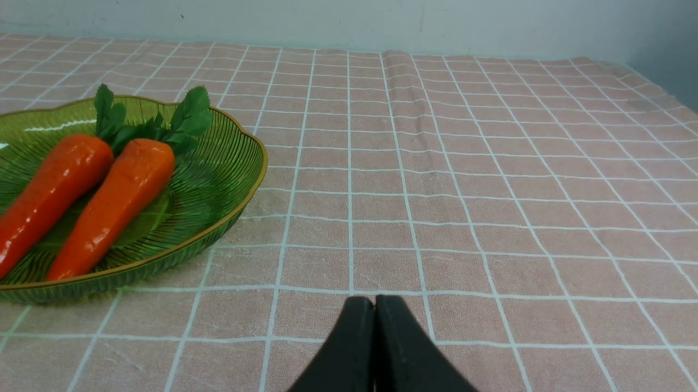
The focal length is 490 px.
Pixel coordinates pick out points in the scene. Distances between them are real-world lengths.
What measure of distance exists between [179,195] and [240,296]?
0.424 ft

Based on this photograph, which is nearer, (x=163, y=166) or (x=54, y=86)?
(x=163, y=166)

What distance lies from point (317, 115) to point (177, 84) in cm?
18.4

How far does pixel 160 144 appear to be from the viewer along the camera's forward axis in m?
0.375

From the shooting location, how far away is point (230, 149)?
1.360 ft

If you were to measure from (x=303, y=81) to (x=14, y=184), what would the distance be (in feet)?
1.137

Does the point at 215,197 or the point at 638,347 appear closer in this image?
the point at 638,347

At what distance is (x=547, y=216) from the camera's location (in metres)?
0.416

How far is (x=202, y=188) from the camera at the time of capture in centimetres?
40.5

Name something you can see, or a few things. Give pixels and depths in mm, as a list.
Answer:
- green plate (217, 168): 413 mm
- cloth (398, 98): 609 mm
- carrots (49, 190): 330 mm

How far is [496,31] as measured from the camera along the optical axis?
0.733 metres

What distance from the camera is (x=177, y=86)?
0.595 m

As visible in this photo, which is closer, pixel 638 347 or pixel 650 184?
pixel 638 347

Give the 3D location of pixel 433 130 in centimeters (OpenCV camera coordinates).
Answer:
(8.1, -8.2, 54.1)

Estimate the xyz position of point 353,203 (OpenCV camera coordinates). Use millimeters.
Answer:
(-5, -1, 414)

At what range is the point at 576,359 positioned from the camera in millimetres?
293

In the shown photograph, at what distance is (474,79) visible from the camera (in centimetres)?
68.3

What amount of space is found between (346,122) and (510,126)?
0.614 ft
